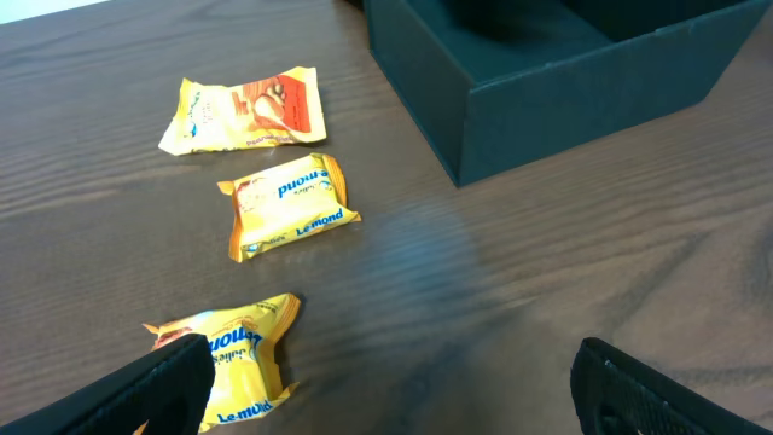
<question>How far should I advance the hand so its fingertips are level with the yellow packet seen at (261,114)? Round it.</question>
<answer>0.21 m</answer>
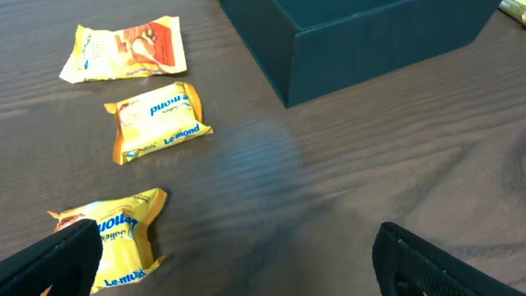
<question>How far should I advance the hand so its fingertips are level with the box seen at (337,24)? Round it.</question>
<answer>0.14 m</answer>
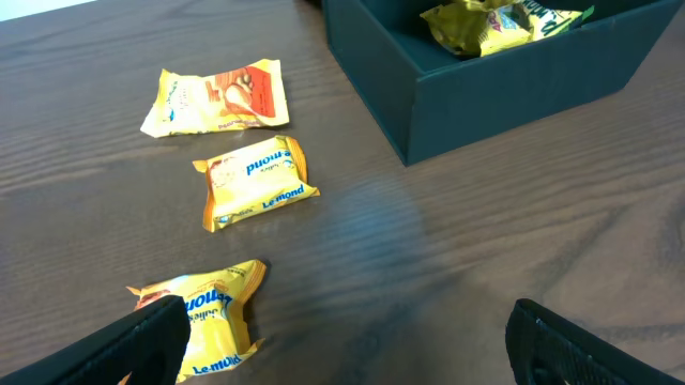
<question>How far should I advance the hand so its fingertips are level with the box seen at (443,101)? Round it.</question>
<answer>0.15 m</answer>
